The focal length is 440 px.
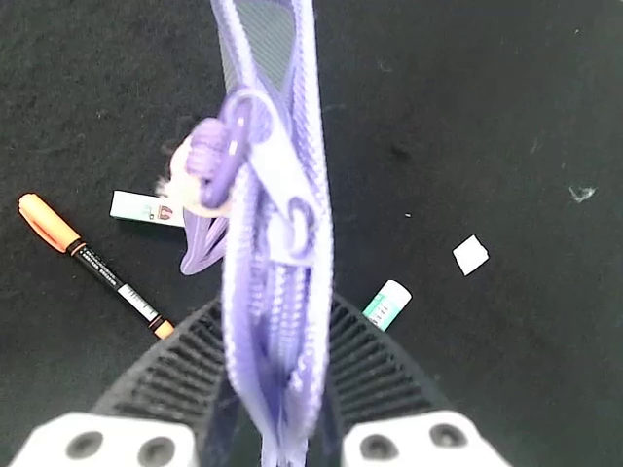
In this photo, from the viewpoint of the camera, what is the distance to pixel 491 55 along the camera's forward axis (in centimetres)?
35.8

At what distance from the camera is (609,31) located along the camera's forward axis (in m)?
0.383

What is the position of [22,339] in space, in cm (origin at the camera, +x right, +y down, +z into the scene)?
(-17.8, 7.0, 27.7)

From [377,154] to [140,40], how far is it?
0.187 meters

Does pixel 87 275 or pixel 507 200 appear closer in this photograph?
pixel 87 275

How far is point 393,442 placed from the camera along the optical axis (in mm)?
76

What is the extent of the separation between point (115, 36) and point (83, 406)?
0.246 meters

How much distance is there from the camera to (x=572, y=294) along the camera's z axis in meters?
0.358

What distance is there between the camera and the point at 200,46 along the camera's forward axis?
31.4 centimetres

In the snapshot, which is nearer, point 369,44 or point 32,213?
point 32,213

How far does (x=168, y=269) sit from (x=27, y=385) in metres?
0.110

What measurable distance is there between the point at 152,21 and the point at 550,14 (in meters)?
0.322

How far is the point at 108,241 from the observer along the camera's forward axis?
0.291 m

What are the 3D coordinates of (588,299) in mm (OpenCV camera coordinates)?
(231, 58, 360)

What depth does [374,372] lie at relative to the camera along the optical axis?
0.094m

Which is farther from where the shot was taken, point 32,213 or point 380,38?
point 380,38

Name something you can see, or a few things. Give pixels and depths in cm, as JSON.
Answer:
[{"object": "purple pouch", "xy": [277, 243], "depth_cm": 9.8}]

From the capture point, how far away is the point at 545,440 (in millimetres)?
342
